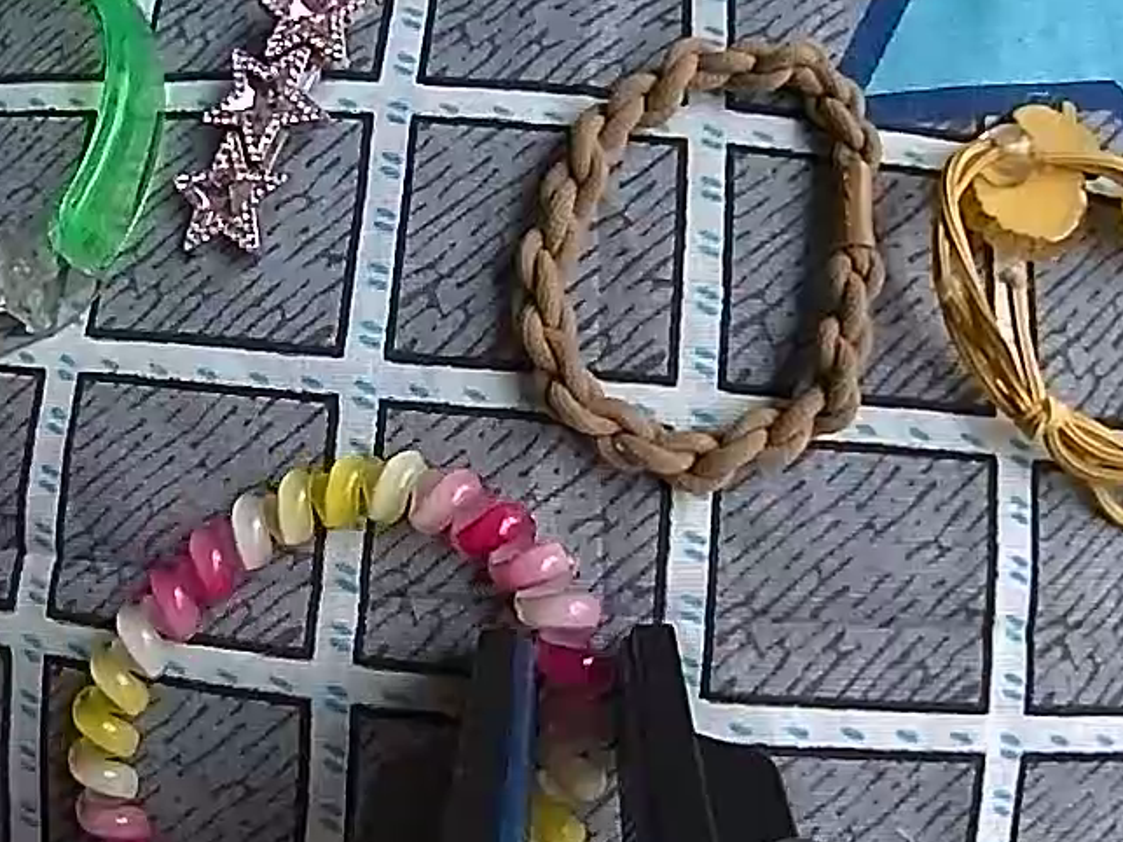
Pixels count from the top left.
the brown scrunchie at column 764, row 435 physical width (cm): 4.6
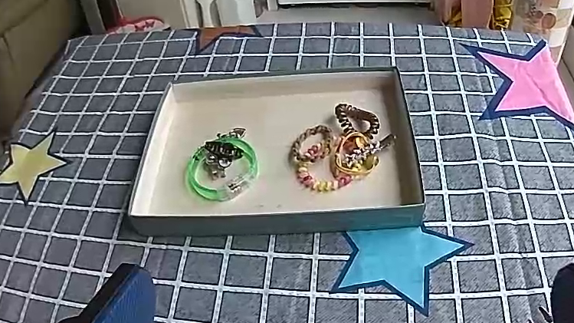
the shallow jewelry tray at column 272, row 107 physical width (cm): 30.5
